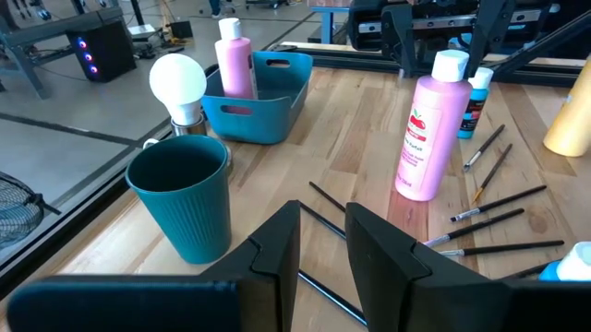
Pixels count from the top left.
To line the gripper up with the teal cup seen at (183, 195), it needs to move 96 mm left.
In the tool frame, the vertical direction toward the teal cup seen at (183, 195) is down.
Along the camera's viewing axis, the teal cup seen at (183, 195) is 223 mm out.
